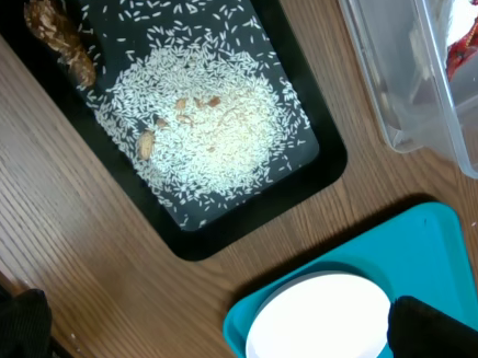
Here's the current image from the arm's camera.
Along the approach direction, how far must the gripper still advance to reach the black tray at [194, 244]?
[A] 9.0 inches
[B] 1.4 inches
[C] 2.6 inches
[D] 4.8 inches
A
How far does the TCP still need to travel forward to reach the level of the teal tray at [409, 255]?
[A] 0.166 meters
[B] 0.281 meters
B
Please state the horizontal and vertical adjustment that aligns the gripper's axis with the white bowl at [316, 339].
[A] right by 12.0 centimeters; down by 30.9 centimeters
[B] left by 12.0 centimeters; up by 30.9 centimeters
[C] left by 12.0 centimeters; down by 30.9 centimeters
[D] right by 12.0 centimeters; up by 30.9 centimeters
A
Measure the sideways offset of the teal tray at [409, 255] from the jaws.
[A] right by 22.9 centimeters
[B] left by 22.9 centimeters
A
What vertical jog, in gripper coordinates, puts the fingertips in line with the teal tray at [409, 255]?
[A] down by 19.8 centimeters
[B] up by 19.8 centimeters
A
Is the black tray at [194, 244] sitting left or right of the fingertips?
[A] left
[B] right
A
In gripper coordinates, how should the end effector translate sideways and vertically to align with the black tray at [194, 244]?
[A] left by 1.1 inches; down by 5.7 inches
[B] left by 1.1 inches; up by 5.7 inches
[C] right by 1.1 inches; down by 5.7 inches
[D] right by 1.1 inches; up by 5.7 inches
A
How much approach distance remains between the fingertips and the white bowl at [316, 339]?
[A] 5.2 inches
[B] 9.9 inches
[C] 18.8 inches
B
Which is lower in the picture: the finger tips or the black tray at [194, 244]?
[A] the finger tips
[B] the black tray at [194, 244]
A
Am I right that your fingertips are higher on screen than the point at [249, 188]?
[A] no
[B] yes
A
